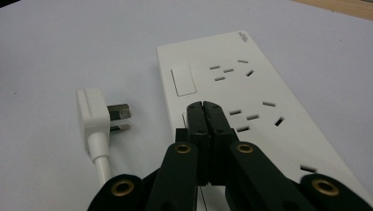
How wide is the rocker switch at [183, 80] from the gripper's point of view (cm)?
1.3
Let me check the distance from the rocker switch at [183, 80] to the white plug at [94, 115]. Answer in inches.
2.5
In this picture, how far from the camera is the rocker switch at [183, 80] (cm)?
14.1
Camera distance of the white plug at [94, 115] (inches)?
4.6
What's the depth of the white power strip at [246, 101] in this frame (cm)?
12.6
